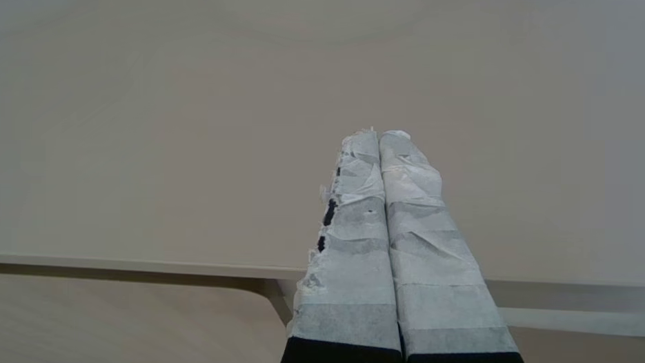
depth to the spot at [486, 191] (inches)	10
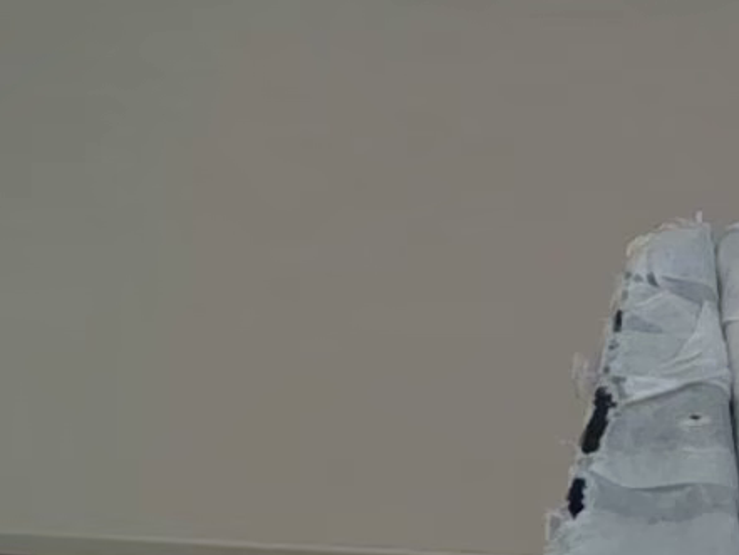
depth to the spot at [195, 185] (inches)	13
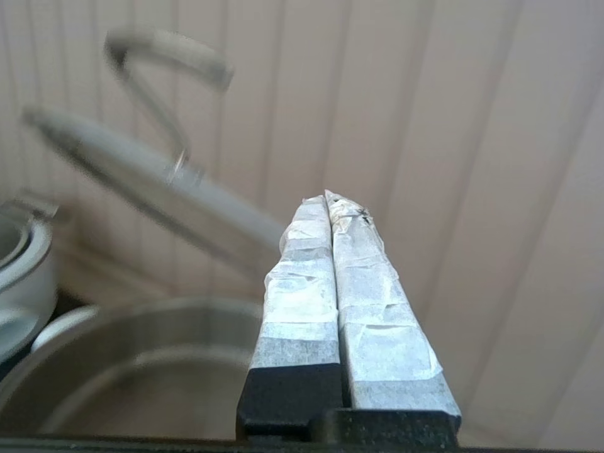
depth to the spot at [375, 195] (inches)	18
